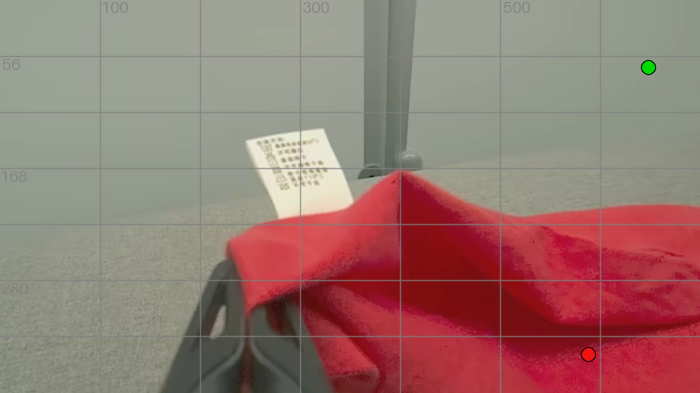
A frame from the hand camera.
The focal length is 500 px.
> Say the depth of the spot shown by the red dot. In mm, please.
167
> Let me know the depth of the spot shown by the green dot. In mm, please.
797
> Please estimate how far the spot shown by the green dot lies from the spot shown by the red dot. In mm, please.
744
